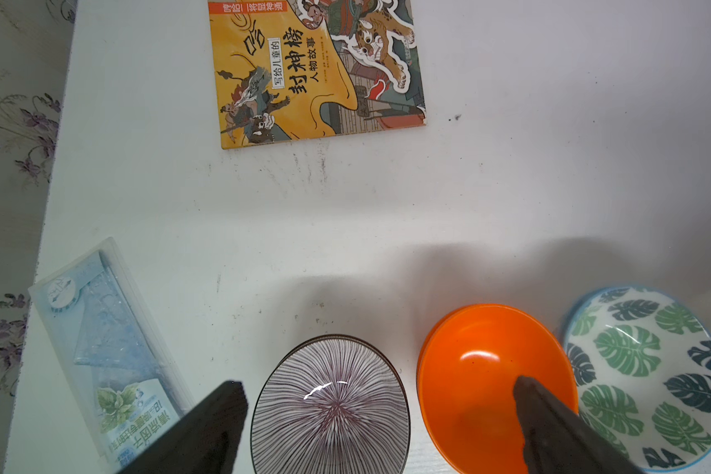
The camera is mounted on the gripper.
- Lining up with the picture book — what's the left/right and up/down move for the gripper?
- 0.072 m left and 0.116 m up should do it.
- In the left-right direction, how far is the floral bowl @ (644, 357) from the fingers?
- Close to 0.234 m right.
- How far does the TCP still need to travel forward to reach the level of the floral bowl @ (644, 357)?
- 0.112 m ahead.
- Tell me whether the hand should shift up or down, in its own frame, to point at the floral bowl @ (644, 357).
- To aim directly at the floral bowl @ (644, 357), the end effector must shift, in its own frame, down.
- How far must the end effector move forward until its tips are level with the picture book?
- Still 0.313 m.
